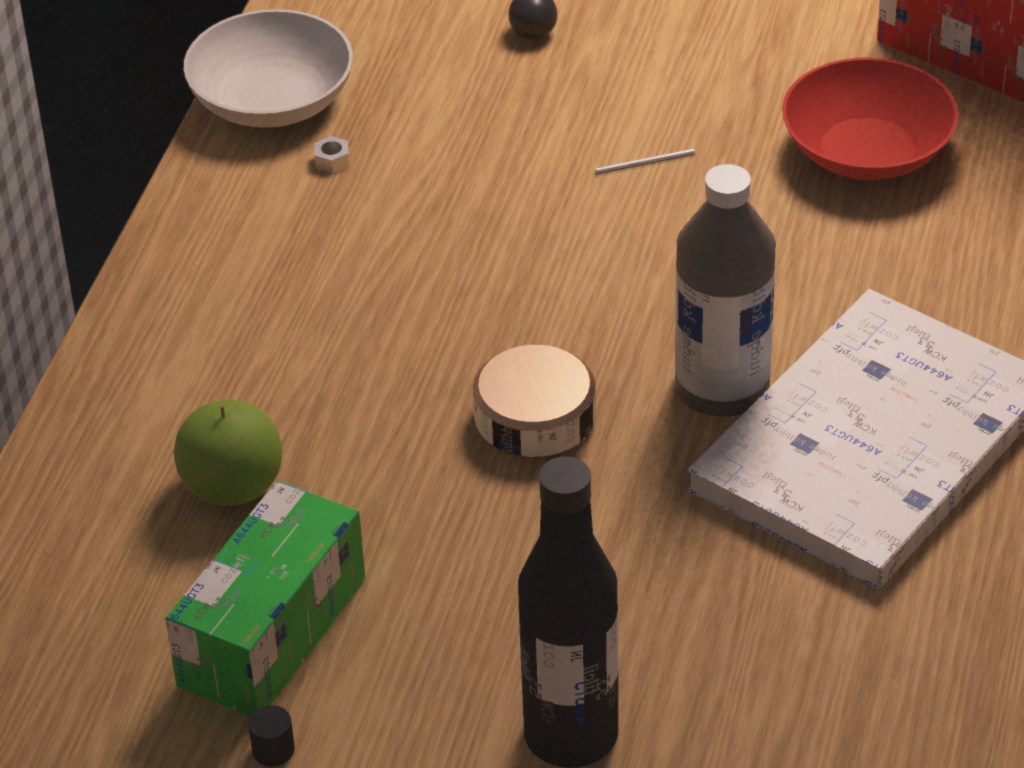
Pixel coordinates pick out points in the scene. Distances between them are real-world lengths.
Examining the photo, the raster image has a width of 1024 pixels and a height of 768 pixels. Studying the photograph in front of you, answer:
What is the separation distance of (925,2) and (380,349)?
0.53 meters

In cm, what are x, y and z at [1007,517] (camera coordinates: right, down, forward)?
(33.4, 9.0, 201.1)

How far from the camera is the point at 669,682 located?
191.5 cm

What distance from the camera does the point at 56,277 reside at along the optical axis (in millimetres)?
2903

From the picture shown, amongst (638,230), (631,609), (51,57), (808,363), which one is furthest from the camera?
(51,57)

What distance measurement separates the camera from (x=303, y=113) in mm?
2298

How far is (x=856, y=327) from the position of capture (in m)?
2.12

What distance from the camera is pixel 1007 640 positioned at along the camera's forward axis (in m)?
1.93

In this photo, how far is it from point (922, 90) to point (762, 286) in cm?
35.7

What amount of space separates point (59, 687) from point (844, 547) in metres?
0.52

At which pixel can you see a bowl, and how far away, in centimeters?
(268, 67), 238.4 centimeters

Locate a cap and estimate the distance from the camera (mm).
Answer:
(271,735), 1857 mm

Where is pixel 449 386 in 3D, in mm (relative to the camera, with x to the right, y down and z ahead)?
(-44, 2, 2119)

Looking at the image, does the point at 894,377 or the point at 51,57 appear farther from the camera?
the point at 51,57

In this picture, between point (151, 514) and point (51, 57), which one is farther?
point (51, 57)

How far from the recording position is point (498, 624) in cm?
195.5

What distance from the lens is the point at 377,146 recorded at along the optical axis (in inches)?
91.12

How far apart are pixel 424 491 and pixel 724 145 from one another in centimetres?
42.8

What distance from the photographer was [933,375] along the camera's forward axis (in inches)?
81.98
